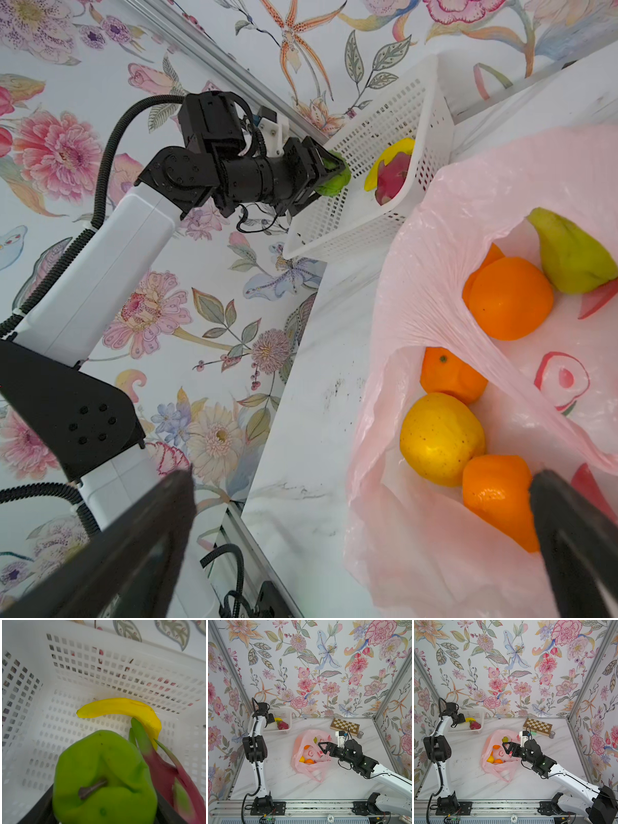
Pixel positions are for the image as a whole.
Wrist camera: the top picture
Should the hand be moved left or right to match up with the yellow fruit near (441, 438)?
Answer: My answer: right.
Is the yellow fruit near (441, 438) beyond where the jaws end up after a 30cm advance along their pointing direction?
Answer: nope
